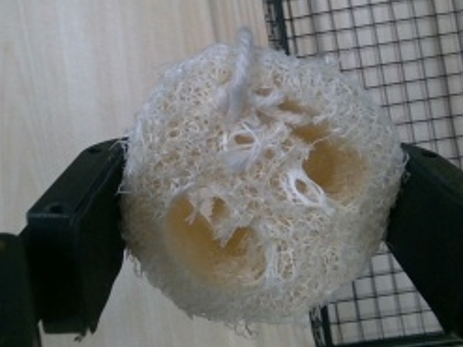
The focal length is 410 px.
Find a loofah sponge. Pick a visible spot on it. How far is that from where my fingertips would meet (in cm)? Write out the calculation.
Where the fingertips would meet: at (247, 158), depth ≈ 11.2 cm
Loofah sponge: at (263, 169), depth ≈ 6.9 cm
Ahead = object depth - fingertip depth = 6.9 - 11.2 = -4.3 cm
Right of the fingertips ≈ -0.1 cm
Down from the fingertips ≈ -0.1 cm
Distance = √(ahead² + right² + down²) = √((-4.3)² + (-0.1)² + (-0.1)²) = 4.3 cm
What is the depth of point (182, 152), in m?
0.07
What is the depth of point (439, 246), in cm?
7.1
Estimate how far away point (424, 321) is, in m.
0.26
